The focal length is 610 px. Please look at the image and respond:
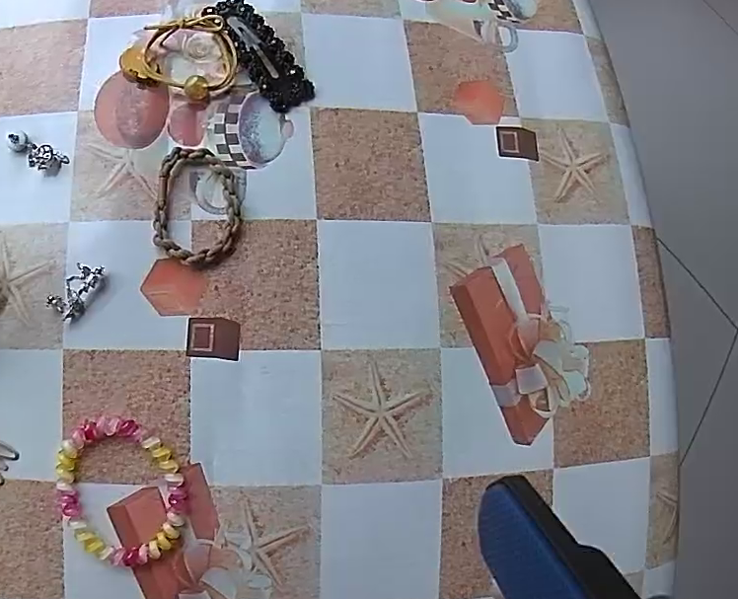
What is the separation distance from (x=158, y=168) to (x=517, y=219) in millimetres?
198

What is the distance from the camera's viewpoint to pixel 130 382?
0.901ft

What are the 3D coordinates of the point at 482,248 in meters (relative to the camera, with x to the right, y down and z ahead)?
(0.063, -0.028, 0.328)

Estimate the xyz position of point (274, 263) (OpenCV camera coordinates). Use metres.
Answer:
(-0.047, -0.018, 0.302)

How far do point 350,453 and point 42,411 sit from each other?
0.154 m

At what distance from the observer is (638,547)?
12.13 inches

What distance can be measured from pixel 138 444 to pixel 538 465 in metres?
0.207

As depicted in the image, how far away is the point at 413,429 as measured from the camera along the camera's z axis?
0.301 meters

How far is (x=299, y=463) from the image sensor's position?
0.939 ft

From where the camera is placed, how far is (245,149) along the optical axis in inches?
12.19

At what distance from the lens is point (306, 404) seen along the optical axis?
0.292 meters

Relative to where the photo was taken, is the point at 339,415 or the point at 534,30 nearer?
the point at 339,415

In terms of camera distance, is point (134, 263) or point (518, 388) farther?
point (518, 388)

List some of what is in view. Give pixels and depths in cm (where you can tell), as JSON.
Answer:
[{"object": "black beaded clip", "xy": [271, 55], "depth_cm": 31.7}, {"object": "braided tan band", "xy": [199, 208]}, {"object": "table", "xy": [481, 190], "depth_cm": 33.5}]

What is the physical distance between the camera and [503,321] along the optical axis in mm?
322

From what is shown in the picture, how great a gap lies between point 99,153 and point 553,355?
26.8 centimetres

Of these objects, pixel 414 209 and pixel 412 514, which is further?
pixel 414 209

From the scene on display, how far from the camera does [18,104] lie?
287 millimetres
